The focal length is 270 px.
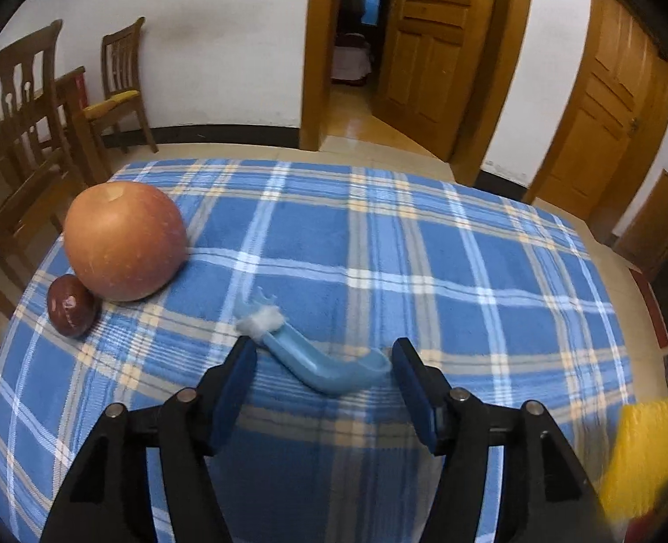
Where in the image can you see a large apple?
(125, 240)

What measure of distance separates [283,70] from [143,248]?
1333 mm

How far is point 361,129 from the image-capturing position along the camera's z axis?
1.667 metres

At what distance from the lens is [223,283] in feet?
0.473

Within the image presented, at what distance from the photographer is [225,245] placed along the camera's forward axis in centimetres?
16.1

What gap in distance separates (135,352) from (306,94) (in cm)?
135.9

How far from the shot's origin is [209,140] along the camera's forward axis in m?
1.367

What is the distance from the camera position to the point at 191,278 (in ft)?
0.471

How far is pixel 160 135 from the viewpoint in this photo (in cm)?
132.9

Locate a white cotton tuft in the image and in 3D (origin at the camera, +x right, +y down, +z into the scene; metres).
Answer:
(263, 321), at (-0.033, 0.023, 0.121)

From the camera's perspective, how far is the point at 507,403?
4.39 inches

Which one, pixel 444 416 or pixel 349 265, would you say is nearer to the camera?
pixel 444 416

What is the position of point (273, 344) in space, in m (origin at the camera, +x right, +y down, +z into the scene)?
(-0.028, 0.033, 0.118)

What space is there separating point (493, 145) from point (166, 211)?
4.873ft

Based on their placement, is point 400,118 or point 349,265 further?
point 400,118

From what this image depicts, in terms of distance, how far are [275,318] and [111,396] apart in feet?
0.334

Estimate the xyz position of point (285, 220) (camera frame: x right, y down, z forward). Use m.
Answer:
(-0.033, -0.035, 0.180)

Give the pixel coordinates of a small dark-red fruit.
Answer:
[71,305]

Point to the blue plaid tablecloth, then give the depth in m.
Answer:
(440,245), 0.179 m

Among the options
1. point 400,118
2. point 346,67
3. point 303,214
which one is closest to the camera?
point 303,214

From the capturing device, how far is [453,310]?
0.146 m
